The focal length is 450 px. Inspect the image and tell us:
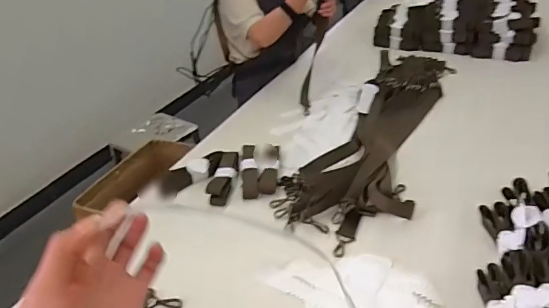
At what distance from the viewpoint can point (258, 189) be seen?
1023 mm

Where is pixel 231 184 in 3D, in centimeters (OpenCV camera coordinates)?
(-10.3, 7.3, 105.8)

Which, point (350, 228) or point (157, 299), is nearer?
point (157, 299)

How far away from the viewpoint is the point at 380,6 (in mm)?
2150

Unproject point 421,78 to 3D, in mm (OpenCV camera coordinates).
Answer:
(487, -248, 1472)

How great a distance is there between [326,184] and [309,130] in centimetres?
31.7

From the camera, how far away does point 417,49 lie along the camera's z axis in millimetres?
1769

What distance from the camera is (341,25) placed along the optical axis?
80.79 inches

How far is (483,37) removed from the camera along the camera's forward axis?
1663 mm

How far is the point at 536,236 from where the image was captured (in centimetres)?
74.6

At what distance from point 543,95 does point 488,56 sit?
35.4cm

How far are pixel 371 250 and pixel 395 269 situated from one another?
3.02 inches

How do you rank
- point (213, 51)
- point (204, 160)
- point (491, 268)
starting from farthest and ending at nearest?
point (213, 51) > point (204, 160) > point (491, 268)

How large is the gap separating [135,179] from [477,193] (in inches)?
41.83

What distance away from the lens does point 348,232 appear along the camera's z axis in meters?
0.90

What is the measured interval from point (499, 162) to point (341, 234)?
45.4 centimetres

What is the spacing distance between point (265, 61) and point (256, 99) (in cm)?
35.8

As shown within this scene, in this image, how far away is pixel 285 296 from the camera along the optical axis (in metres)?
0.78

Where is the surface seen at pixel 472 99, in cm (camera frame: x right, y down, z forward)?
(62.1, -17.2, 139.7)

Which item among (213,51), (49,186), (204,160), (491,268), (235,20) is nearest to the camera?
(491,268)

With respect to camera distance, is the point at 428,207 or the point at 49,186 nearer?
the point at 428,207

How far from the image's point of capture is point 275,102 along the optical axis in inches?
56.53

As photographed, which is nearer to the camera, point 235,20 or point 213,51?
point 235,20
